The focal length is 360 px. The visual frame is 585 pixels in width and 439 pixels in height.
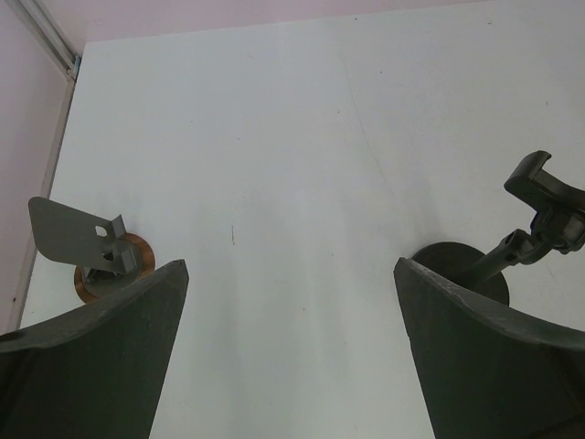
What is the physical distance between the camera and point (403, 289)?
140 millimetres

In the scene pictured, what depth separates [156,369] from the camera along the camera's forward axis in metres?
0.118

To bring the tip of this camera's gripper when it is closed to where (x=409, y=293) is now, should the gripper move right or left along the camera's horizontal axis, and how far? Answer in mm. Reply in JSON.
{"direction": "right", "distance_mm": 44}

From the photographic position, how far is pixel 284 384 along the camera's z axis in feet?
1.175

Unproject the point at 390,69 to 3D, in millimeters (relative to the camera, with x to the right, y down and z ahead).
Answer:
(146, -235, 544)

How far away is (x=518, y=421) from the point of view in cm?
6.9

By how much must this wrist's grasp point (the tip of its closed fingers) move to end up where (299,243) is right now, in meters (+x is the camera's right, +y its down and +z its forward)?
(0.006, 0.007, 0.275)

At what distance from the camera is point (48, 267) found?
421mm

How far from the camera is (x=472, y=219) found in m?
0.430

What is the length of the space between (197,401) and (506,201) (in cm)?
42.2

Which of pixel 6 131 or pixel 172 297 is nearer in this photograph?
pixel 172 297

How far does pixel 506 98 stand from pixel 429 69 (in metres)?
0.118

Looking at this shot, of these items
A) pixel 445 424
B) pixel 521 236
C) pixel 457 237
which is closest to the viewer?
pixel 445 424

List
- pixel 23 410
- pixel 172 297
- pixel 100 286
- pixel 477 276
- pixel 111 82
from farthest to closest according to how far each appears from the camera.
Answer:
1. pixel 111 82
2. pixel 100 286
3. pixel 477 276
4. pixel 172 297
5. pixel 23 410

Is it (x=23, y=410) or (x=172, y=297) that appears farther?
(x=172, y=297)

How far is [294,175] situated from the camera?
466 millimetres

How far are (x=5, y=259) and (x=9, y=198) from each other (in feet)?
0.265

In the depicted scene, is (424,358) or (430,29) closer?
(424,358)

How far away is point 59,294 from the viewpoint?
1.332 feet

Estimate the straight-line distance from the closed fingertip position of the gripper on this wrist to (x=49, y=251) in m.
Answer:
0.244

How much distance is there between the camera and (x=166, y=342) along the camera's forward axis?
0.127 m

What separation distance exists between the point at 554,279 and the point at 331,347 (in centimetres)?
26.1

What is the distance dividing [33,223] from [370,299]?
1.067 ft

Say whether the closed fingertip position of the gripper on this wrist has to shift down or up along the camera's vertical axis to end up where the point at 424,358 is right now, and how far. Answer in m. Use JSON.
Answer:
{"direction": "down", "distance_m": 0.028}

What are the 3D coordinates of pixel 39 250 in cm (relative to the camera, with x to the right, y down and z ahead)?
(-20.4, 2.2, 28.1)

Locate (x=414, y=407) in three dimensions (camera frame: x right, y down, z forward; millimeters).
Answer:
(116, 180, 345)

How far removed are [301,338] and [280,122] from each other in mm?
296
